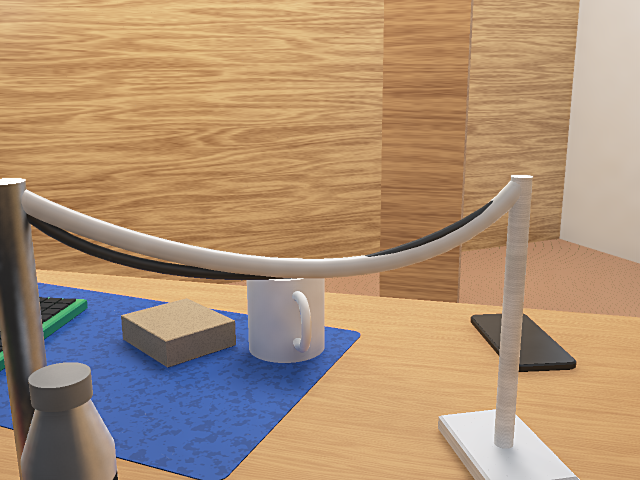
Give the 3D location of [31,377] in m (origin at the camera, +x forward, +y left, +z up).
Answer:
(0.340, 0.147, -0.070)

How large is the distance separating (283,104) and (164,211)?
0.78 m

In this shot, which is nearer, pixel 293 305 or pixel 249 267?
pixel 249 267

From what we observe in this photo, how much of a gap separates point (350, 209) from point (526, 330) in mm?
2833

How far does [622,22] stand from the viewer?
3619 millimetres

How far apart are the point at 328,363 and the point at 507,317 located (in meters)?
0.25

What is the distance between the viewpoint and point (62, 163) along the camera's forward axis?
9.661 feet

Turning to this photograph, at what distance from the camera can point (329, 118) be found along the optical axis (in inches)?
134.19

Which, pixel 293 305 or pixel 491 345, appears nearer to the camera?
pixel 293 305

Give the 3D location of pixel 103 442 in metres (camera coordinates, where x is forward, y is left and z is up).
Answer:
(0.348, 0.113, -0.105)

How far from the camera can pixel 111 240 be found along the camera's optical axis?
413 mm

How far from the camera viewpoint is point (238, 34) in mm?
3128

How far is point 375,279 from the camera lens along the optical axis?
3.43m

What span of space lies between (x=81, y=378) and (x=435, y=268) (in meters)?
2.03

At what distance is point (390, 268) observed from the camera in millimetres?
457

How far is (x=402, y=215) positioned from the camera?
229.0 centimetres

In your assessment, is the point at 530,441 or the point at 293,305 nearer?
the point at 530,441
